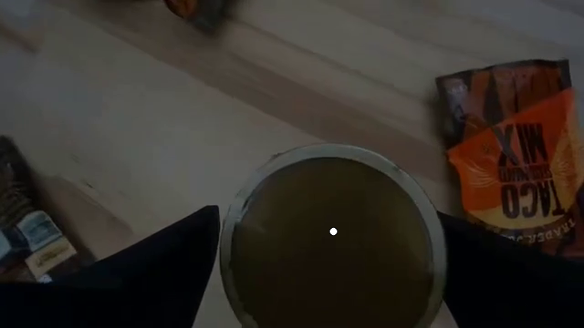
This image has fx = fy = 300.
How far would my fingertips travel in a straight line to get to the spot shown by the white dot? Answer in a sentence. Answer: The straight-line distance between the gripper tips and the spot shown by the white dot is 0.030 metres.
